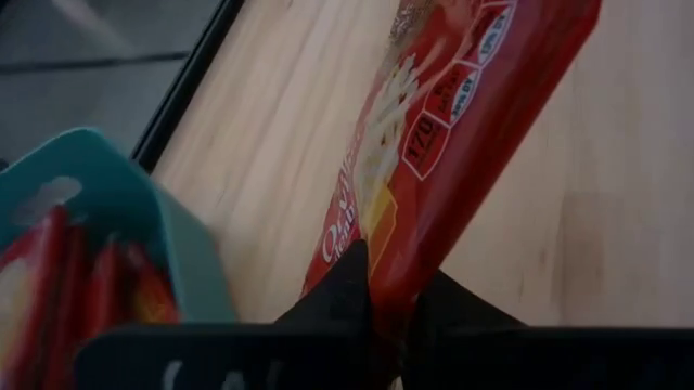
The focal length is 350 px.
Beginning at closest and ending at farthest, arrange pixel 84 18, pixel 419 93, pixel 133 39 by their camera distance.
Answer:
pixel 419 93, pixel 133 39, pixel 84 18

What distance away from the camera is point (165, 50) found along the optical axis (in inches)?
86.31

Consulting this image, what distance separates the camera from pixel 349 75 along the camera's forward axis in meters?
0.338

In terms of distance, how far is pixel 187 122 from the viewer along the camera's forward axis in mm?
385

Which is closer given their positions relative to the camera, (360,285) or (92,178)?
(360,285)

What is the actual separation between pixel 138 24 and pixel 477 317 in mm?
3156

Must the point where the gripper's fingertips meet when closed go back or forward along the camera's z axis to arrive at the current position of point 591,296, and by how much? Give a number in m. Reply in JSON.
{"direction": "forward", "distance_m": 0.083}

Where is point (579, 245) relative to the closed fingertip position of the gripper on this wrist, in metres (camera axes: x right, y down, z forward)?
(0.126, 0.009, 0.097)

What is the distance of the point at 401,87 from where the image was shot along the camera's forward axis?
4.04 inches

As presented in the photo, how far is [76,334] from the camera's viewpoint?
0.204m

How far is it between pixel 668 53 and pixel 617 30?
0.039 m

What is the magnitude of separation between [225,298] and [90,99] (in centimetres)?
262.3

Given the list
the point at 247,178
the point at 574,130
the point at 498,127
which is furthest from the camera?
the point at 247,178

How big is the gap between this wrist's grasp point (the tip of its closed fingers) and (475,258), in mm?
133

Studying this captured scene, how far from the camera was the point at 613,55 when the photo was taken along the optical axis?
0.843ft

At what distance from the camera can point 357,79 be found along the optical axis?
0.332 metres

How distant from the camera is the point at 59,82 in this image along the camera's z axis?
2505mm

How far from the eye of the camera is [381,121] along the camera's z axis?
109mm

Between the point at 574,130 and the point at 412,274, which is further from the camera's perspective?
the point at 574,130

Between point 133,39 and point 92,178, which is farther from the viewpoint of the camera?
point 133,39

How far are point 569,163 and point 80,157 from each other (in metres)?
0.335

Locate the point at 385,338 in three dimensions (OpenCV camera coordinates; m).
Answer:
(0.008, 0.030, 0.074)

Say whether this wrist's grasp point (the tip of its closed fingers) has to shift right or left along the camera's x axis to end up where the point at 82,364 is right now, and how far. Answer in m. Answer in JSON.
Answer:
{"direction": "left", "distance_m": 0.037}

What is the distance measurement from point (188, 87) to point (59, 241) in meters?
0.245

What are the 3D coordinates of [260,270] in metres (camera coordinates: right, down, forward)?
(-0.067, 0.055, 0.267)

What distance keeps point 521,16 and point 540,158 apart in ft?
0.683

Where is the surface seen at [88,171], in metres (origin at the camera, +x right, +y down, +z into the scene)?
(-0.189, -0.019, 0.251)
